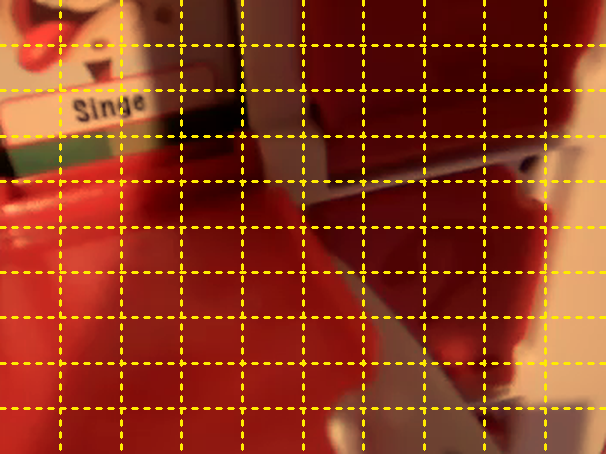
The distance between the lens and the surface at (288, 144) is 56 millimeters.
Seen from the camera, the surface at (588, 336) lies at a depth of 86 millimeters.
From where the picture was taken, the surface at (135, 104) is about 57 millimeters away.
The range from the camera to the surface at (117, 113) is 57 millimeters.
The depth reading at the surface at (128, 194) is 53 millimeters.
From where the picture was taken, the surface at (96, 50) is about 53 millimeters away.
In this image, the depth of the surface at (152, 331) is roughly 32 millimeters.
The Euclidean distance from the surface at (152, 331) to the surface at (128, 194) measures 24 millimeters.
